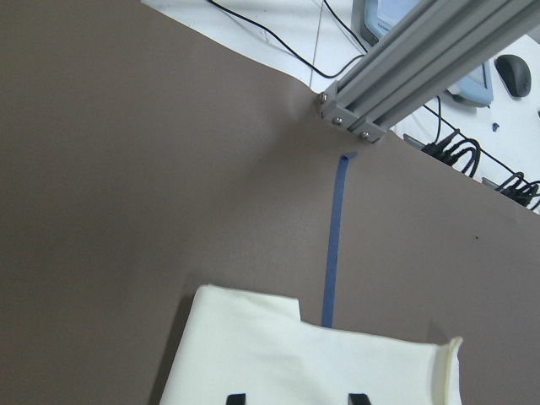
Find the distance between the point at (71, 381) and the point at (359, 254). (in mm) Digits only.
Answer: 247
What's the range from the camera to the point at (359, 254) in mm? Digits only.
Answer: 362
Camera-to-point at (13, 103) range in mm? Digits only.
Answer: 247
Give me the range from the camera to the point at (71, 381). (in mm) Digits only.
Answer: 219
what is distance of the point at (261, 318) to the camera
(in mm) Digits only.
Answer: 289
